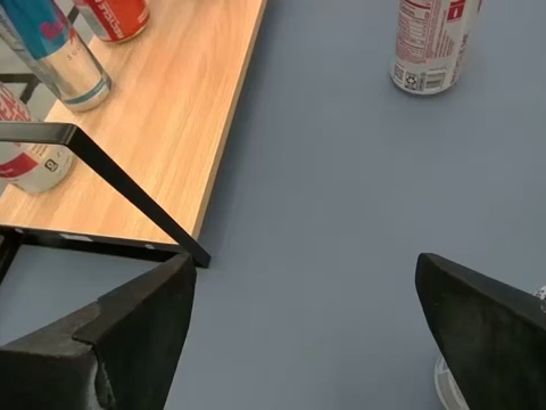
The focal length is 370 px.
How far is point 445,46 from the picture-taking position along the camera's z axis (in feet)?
1.007

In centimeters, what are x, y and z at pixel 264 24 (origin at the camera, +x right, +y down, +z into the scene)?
(-1.1, -22.9, 46.8)

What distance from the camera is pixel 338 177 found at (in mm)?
341

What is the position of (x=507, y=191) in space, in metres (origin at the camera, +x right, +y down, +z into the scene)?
(0.195, -0.011, 0.305)

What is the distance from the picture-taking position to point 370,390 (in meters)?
0.252

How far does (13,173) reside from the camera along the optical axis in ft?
0.979

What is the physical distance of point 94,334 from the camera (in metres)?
0.061

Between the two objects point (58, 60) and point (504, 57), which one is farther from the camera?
point (504, 57)

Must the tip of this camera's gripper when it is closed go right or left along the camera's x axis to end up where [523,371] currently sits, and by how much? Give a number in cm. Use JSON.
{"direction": "right", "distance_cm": 3.6}

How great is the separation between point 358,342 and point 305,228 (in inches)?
4.03

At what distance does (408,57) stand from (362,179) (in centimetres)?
11.6

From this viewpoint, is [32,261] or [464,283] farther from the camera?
[32,261]

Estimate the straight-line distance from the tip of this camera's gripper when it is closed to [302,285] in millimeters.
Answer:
194

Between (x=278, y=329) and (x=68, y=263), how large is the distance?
0.697 feet

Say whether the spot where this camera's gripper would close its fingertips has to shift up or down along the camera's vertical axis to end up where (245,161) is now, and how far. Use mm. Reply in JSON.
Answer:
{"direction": "up", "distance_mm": 64}

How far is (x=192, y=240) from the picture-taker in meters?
0.286

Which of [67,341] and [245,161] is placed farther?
[245,161]

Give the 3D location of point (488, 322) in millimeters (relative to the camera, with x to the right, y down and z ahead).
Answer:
(45, 24, 75)

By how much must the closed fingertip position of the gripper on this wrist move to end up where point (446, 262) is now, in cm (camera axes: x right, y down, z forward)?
(3.6, -0.5, -1.2)

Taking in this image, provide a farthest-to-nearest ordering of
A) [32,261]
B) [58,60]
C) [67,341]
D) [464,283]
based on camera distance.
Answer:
[32,261], [58,60], [464,283], [67,341]

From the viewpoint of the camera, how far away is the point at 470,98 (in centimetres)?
35.7

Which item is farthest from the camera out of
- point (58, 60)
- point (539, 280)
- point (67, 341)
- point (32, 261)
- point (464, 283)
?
point (32, 261)

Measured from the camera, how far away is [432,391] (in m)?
0.246

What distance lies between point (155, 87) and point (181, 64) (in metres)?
0.038

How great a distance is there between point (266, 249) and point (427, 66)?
0.216m

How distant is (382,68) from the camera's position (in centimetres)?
39.5

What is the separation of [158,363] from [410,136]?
325mm
